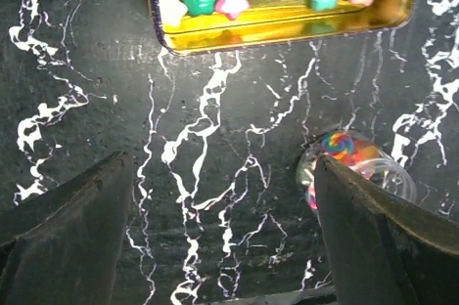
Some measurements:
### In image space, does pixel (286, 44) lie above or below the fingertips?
In the camera image, pixel (286, 44) is above the fingertips.

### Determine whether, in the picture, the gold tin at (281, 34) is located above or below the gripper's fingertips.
The gold tin at (281, 34) appears above the gripper's fingertips in the picture.

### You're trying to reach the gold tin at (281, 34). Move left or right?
Right, no doubt.

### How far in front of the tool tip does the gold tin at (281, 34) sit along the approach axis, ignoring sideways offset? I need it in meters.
Still 0.151 meters.

